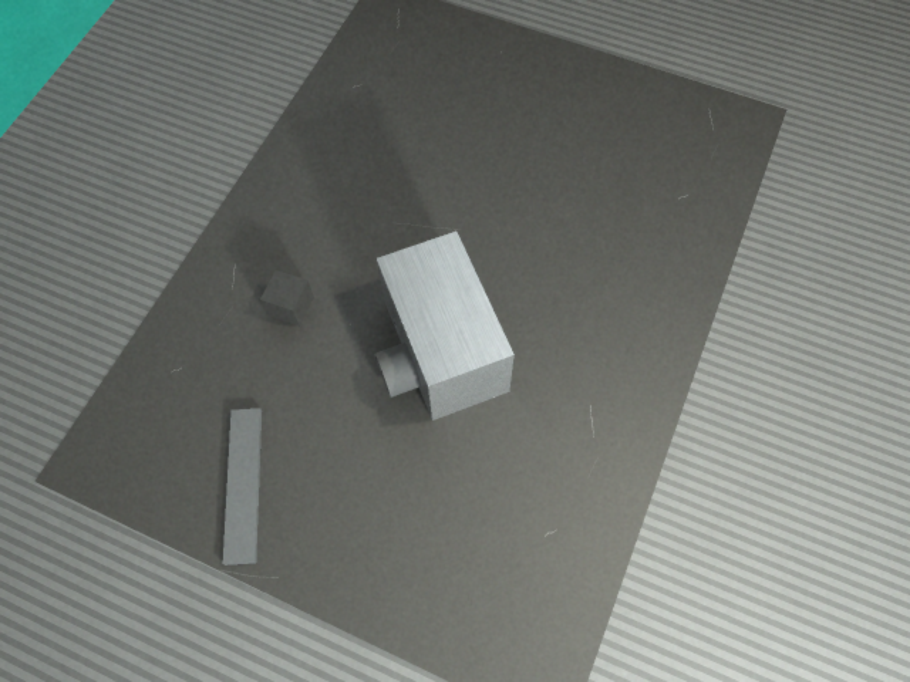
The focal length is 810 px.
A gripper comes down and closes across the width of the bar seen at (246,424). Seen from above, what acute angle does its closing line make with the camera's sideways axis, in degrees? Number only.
2
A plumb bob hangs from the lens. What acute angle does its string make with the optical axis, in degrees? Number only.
25
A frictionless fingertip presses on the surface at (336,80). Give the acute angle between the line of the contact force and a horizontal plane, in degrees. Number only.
90
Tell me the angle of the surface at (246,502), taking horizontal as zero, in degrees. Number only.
0
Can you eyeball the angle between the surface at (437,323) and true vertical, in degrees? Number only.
90
